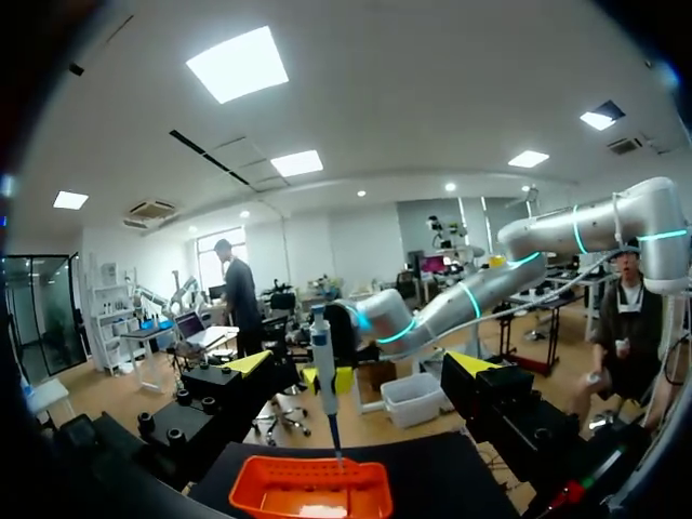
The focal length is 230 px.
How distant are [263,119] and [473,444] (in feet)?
8.146

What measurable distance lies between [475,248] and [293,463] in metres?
1.999

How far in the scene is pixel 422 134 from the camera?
234.4 centimetres

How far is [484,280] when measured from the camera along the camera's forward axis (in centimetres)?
50.1

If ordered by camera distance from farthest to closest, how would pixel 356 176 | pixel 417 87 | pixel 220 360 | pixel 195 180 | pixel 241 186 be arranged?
pixel 356 176, pixel 241 186, pixel 195 180, pixel 220 360, pixel 417 87

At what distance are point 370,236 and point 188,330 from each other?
4.145 metres

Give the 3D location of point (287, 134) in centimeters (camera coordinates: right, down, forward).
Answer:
(-72.6, -141.5, 200.7)

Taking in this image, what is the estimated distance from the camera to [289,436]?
53.97 inches

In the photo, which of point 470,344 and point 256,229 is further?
point 256,229

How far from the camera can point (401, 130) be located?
2.233 metres

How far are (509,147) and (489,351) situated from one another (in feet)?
9.450

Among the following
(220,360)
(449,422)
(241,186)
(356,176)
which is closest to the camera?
(449,422)

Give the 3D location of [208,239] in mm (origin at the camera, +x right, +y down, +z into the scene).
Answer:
(-3887, -815, 5060)

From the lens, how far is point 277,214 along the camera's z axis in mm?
4661

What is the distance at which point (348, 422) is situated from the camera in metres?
1.561

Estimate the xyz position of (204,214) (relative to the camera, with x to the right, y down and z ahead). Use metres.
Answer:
(-2.781, -1.026, 3.447)

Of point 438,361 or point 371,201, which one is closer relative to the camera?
point 438,361

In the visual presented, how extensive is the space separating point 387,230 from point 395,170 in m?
1.814

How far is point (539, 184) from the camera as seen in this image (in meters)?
3.771

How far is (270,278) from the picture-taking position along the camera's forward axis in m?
4.990

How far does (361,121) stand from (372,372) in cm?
249.3

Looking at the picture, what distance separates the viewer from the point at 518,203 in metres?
5.055

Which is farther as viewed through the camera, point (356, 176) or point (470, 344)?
point (356, 176)
